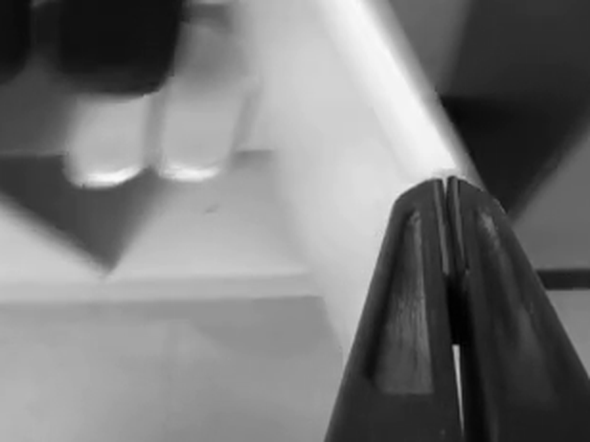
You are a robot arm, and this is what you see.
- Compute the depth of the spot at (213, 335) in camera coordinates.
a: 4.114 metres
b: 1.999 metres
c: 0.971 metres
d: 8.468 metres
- c
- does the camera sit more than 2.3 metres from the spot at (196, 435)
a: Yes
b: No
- b
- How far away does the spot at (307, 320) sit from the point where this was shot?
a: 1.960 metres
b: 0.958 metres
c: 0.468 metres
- b
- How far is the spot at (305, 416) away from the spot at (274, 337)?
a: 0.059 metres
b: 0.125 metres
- b
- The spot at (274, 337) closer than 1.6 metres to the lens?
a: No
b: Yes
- b
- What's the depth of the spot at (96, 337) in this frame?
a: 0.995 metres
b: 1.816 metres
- a
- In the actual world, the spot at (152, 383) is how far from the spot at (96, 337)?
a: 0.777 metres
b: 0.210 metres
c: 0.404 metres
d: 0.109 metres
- d
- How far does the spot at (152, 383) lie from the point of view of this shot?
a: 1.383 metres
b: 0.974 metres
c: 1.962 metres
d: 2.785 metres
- b
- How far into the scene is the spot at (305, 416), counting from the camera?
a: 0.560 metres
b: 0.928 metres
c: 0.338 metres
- b
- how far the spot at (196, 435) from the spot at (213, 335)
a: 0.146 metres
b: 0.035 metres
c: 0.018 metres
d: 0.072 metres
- a
